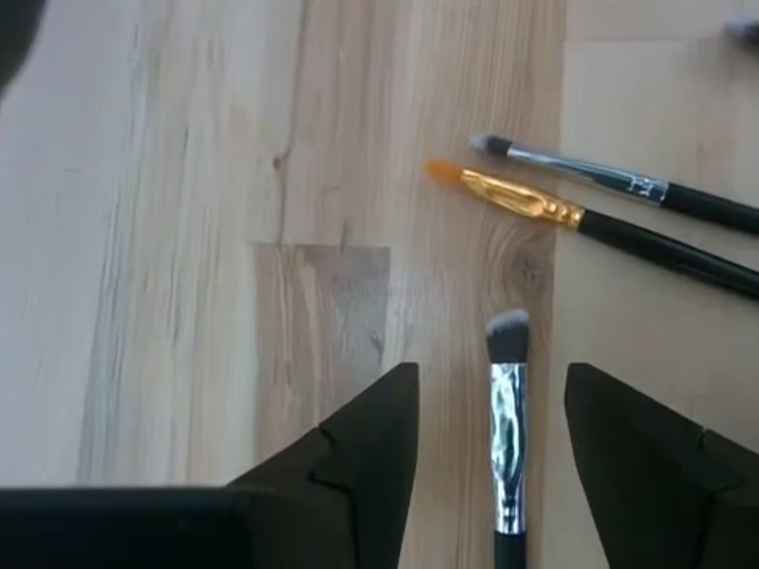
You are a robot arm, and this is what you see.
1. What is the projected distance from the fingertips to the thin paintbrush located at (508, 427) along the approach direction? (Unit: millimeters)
13 millimeters
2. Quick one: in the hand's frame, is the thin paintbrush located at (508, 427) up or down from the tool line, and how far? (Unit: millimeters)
22 millimeters down
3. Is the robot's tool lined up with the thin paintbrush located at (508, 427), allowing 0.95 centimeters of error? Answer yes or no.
no
